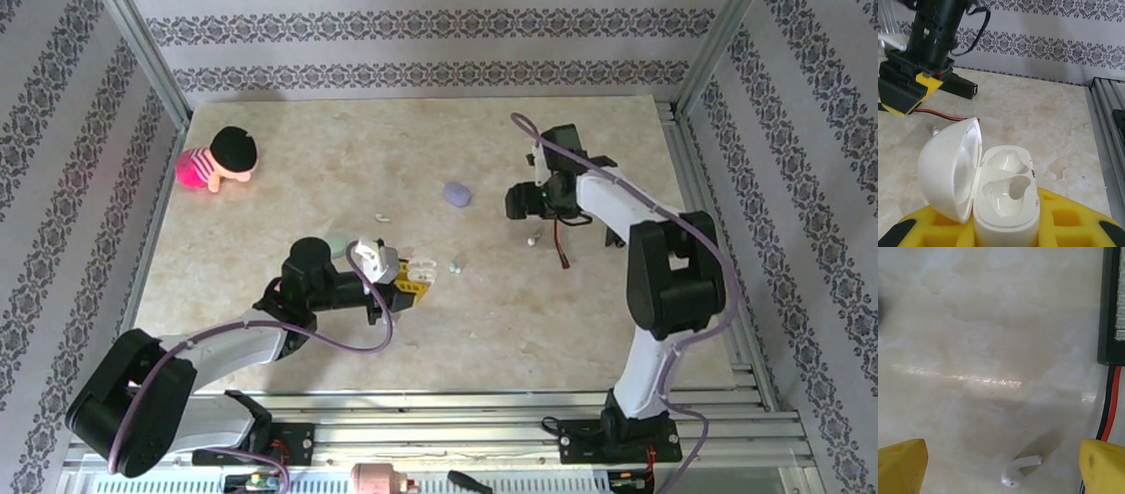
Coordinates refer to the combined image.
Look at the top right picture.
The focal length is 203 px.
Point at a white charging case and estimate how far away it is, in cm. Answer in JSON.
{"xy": [1007, 206], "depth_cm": 6.4}
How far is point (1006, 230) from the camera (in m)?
0.053
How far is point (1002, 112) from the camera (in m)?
0.460
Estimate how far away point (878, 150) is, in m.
0.341
